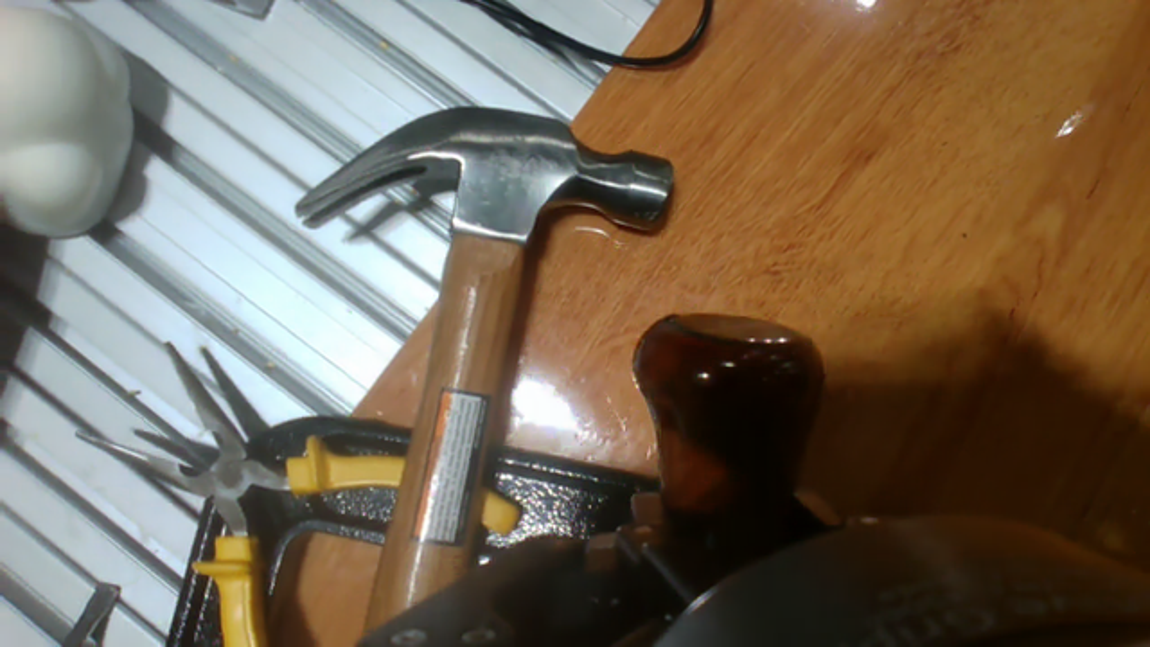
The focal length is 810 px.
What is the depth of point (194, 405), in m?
0.316
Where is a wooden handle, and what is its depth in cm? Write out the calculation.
Pixel: (428, 547)
Edges: (414, 430), (486, 446)
Size in pixels = sqrt((486 - 414)**2 + (446 - 430)**2) = 74 px
Physical size ~ 2.7 cm
Distance = focal length * physical size / size in pixels = 810 * 2.7 / 74 = 29.6 cm
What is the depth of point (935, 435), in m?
0.330
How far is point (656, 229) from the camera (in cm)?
34.2
